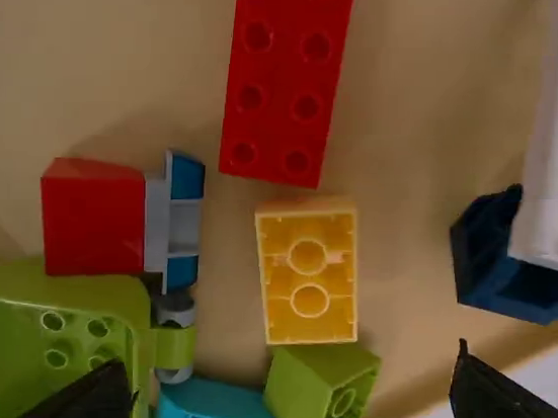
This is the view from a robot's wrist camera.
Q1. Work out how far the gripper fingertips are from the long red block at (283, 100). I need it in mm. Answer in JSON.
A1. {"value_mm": 77}

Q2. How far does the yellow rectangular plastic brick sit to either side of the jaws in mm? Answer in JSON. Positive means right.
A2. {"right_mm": 6}

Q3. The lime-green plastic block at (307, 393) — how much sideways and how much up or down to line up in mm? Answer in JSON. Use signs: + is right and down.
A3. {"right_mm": 6, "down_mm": 41}

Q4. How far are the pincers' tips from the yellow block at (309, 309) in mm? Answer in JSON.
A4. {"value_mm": 42}

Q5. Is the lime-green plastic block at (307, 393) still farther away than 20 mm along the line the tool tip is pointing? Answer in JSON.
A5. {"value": true}

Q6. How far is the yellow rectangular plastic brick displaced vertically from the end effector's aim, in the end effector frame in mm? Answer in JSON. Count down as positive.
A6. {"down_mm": -2}

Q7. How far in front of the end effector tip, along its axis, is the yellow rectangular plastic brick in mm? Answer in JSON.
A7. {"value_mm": 43}

